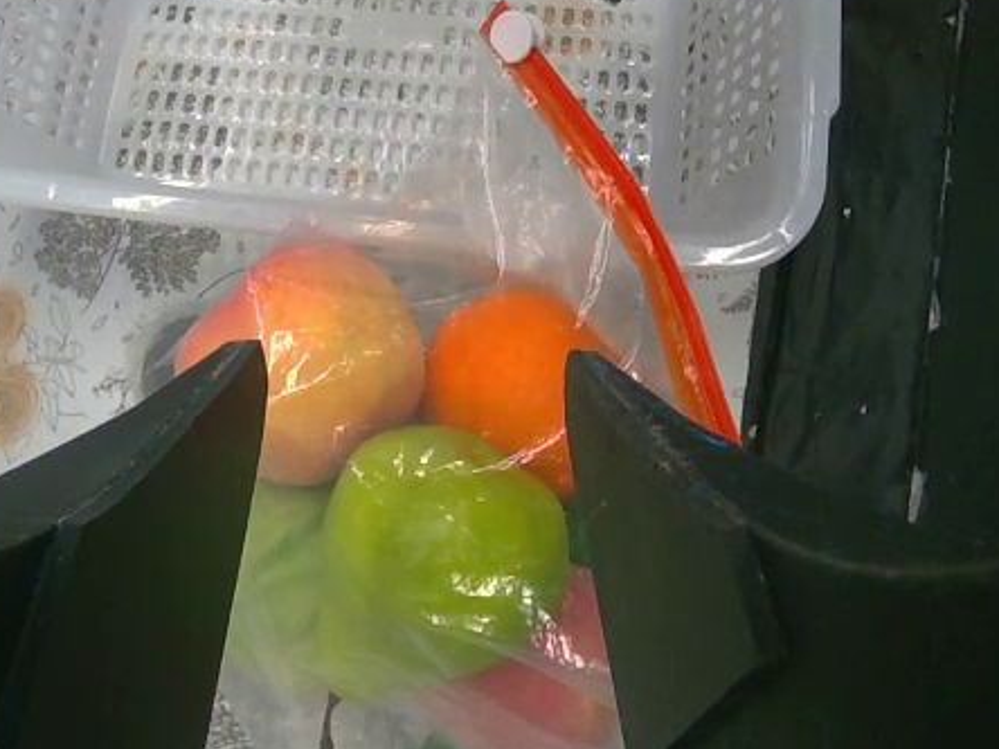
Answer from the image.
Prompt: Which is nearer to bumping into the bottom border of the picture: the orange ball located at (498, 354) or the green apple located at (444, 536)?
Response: The green apple

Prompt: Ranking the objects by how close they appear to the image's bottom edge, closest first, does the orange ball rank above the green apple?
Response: No

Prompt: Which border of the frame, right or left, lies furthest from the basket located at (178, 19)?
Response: Right

